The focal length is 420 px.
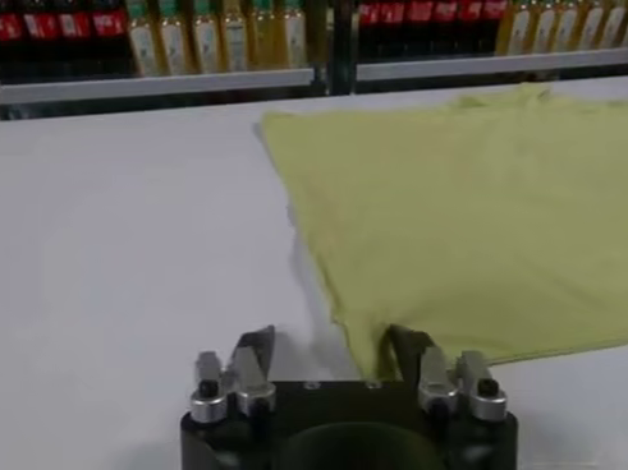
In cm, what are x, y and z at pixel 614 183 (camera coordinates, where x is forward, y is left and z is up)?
(40.0, -28.4, 4.9)

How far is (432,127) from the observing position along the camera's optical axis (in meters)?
0.517

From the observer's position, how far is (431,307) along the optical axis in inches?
10.11

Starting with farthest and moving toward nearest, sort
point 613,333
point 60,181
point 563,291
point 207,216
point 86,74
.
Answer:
point 86,74
point 60,181
point 207,216
point 563,291
point 613,333

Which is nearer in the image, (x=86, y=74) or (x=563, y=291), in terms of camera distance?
(x=563, y=291)

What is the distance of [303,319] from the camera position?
255mm

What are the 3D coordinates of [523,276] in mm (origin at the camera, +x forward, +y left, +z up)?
(283, -140, -28)

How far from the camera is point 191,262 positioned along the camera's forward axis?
0.301 m

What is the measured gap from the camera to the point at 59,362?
228 mm

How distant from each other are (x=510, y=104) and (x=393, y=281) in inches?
17.62

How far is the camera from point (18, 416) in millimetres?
200

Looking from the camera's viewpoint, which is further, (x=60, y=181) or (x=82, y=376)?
(x=60, y=181)

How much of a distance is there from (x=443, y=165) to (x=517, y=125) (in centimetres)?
16.9

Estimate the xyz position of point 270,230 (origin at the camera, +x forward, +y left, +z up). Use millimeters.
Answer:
(336, 35, 3)

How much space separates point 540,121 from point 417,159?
0.211 meters

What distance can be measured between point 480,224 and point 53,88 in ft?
3.332

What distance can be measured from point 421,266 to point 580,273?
10.6 cm

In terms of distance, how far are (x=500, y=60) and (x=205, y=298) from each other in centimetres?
117.9

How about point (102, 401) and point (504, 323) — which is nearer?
point (102, 401)

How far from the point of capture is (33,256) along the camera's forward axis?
30.8 cm

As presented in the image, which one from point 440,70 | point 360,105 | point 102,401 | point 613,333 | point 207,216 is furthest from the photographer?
point 440,70

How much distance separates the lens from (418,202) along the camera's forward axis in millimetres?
366

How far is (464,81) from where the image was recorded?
1.369 metres
